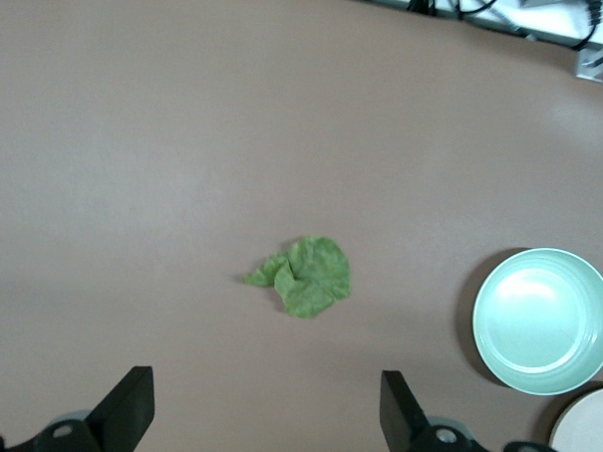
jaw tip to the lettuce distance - 35.6 cm.
